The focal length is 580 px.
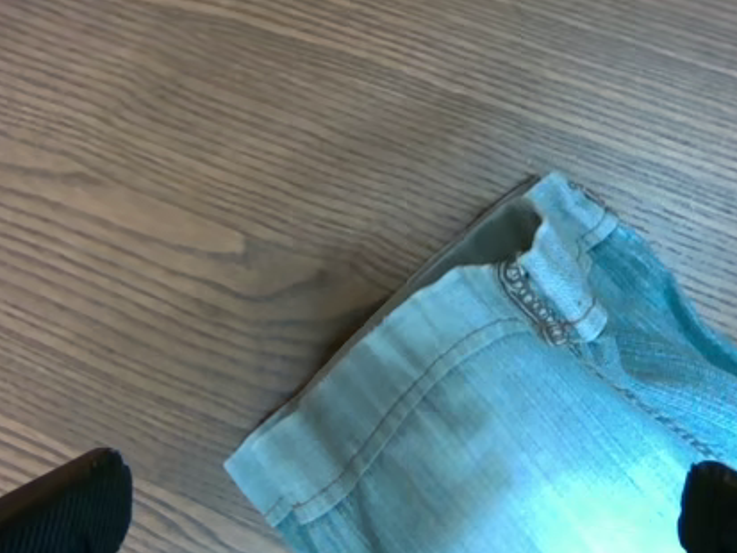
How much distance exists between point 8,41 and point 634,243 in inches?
11.59

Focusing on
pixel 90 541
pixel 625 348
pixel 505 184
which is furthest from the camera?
pixel 505 184

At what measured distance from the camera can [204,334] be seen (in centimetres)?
26.6

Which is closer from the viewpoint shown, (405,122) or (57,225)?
(405,122)

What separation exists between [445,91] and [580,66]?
0.06m

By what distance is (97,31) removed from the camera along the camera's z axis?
271 mm

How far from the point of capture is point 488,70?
24.1 centimetres

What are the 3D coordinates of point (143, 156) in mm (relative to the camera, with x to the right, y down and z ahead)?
(-101, -54, 269)

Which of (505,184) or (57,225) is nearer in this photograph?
(505,184)

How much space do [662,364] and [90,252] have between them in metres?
0.25

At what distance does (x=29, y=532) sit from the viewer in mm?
74

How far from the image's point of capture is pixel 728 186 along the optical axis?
0.23m

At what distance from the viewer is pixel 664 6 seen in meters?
0.23

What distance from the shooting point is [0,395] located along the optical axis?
284 mm

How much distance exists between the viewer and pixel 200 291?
265mm

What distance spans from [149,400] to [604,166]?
0.739 ft

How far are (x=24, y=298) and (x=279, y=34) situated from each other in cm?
17.0

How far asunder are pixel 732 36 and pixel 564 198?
95mm

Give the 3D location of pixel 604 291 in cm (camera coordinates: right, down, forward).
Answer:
(9.4, 0.6, 22.5)

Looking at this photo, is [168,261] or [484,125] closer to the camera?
[484,125]

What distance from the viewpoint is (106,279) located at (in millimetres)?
273

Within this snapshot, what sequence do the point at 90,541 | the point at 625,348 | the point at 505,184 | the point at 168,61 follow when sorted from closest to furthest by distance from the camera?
the point at 90,541, the point at 625,348, the point at 505,184, the point at 168,61

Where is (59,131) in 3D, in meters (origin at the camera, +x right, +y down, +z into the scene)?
(-0.141, -0.067, 0.276)
